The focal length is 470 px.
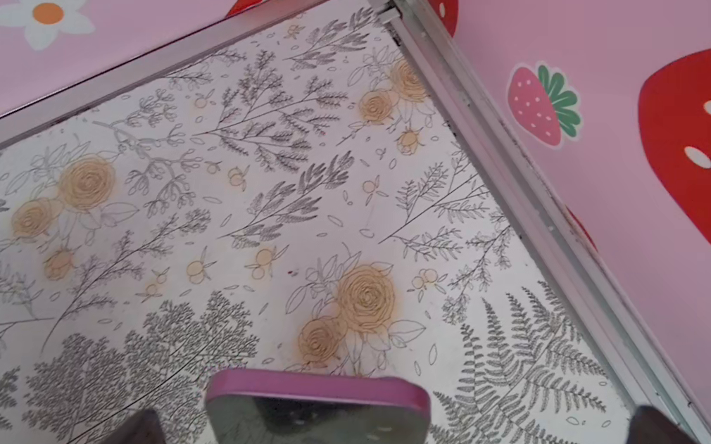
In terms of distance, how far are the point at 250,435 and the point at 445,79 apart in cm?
31.7

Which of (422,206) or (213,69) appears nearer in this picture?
(422,206)

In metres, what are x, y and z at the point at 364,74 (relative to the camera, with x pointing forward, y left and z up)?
(0.385, -0.008, 0.116)

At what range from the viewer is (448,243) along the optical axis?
1.142ft

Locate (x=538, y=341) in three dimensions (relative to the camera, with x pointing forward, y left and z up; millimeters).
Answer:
(329, -128, -76)

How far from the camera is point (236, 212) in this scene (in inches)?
14.14

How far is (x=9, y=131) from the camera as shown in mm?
382

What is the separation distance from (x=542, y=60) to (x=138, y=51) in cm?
33.1

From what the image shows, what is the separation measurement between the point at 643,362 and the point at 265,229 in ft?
0.96

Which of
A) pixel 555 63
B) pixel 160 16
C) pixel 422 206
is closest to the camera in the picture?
pixel 555 63

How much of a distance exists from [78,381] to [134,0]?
0.26m

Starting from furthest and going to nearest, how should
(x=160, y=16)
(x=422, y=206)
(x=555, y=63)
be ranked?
(x=160, y=16) → (x=422, y=206) → (x=555, y=63)

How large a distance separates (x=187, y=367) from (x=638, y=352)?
0.32 meters

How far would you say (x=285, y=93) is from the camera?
1.254 ft

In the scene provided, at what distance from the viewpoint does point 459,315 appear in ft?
1.10

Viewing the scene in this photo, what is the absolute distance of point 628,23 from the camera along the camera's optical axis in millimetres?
235

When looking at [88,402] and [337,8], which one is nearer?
[88,402]

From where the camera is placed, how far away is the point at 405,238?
0.35 m

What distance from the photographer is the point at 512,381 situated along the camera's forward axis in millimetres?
324

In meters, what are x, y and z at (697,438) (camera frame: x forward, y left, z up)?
(0.348, -0.255, -0.149)

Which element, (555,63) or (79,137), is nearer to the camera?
(555,63)

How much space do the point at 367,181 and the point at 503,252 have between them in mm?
112

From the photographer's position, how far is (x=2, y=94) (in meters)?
0.39
